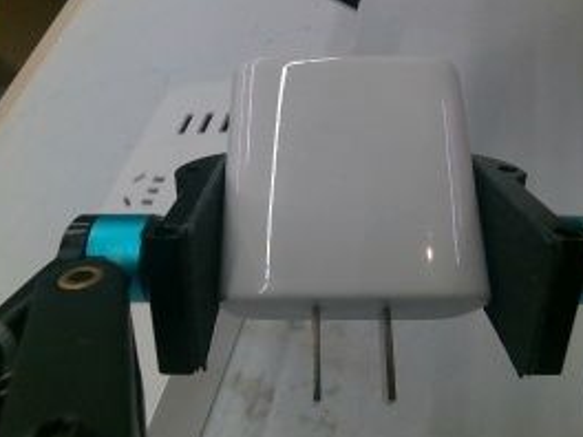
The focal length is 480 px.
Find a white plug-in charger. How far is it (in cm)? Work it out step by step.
Position in the image: (352, 232)
Edges: (226, 188), (473, 188)
Size in pixels = 473 − 226 = 247 px
Actual size ≈ 4.2 cm
Depth = focal length × actual size ÷ size in pixels = 480 × 4.2 ÷ 247 = 8.2 cm
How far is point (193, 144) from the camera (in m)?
0.24
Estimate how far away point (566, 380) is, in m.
0.14
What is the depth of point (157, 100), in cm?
34.6
